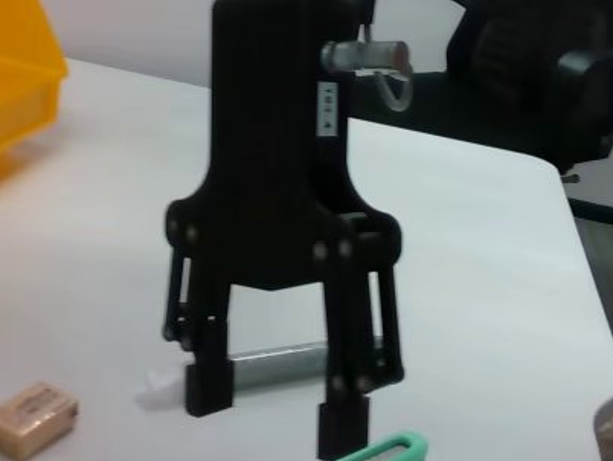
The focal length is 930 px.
<question>Between point x=133, y=318 and the office chair at x=575, y=12, how much farther out is the latter, in cm?</question>
<answer>Around 172.9 cm.</answer>
<question>What's the depth of point x=220, y=11 in this frame, in cm?</question>
<answer>Around 28.7 cm.</answer>
<question>Estimate the true distance between the office chair at x=575, y=12 and point x=133, y=318. Give it in cm.</question>
<answer>Around 195.5 cm.</answer>
<question>Say which is more distant from the camera: point x=481, y=22 or point x=237, y=332.</question>
<answer>Point x=481, y=22.</answer>
<question>Point x=240, y=177: less than 50 cm from camera? Write 1 for yes and 0 for no.</question>
<answer>1</answer>
<question>How far is point x=221, y=380 from me, looking through this camera, in cm?</question>
<answer>Around 32.3 cm.</answer>
<question>Measure how far point x=221, y=380 and point x=220, y=11 are from each other. Give it in cm.</question>
<answer>Around 12.5 cm.</answer>
